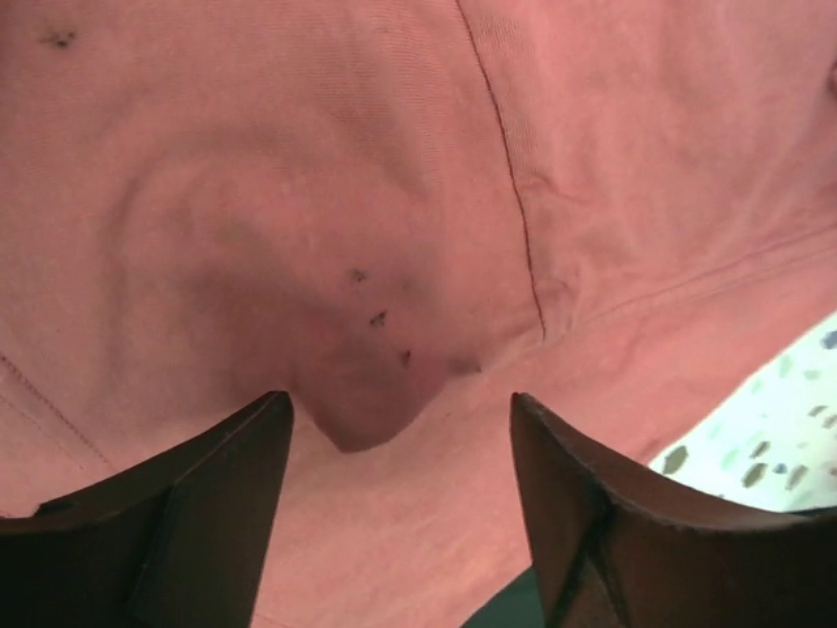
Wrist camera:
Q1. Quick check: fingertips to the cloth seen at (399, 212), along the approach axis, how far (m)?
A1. Roughly 0.038 metres

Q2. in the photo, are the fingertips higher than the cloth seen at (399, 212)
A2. Nope

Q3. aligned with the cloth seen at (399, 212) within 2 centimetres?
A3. Nope

